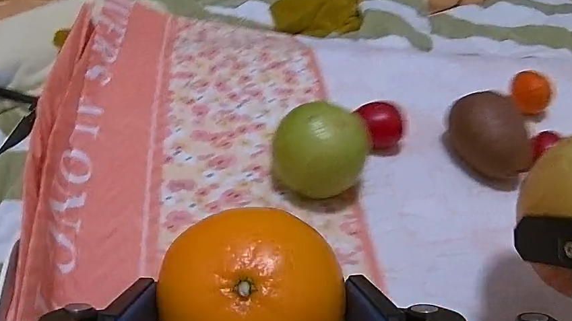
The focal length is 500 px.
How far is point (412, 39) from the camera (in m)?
0.705
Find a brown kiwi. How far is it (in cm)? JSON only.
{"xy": [488, 136], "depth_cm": 28.1}
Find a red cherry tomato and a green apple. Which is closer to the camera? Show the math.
Red cherry tomato: at (380, 126), depth ~ 29.7 cm
Green apple: at (321, 149), depth ~ 25.3 cm
Comparison: 25.3 < 29.7
Closer: green apple
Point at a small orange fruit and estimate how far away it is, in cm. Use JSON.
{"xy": [532, 91], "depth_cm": 33.5}
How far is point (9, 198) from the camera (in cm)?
50.9
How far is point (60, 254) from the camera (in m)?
0.232
